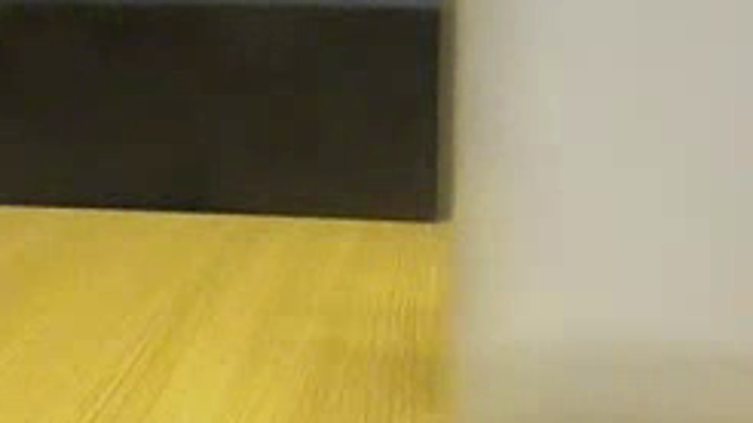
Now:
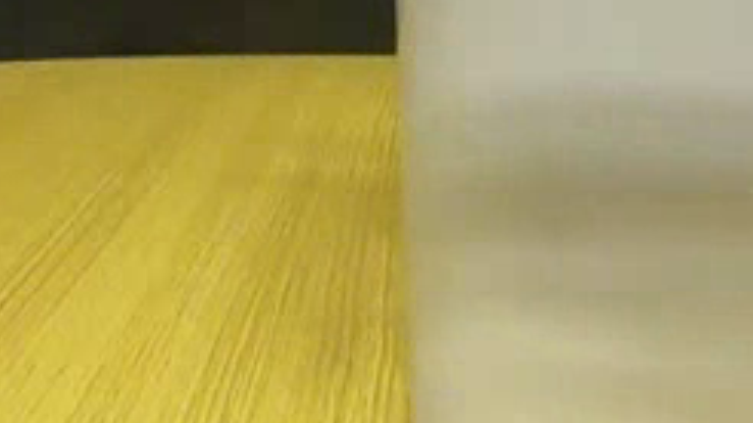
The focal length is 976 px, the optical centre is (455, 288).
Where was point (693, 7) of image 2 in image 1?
[694, 249]
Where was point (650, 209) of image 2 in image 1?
[654, 408]
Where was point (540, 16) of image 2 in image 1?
[572, 256]
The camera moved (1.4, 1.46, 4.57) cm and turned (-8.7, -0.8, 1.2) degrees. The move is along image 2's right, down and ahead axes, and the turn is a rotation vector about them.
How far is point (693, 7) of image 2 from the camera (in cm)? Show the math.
Same point in image 1: (694, 249)
Lens distortion: too large to triangulate
Depth ≈ 17.2 cm
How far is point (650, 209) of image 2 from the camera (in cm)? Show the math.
Same point in image 1: (654, 408)
Lens distortion: too large to triangulate
Depth ≈ 19.4 cm
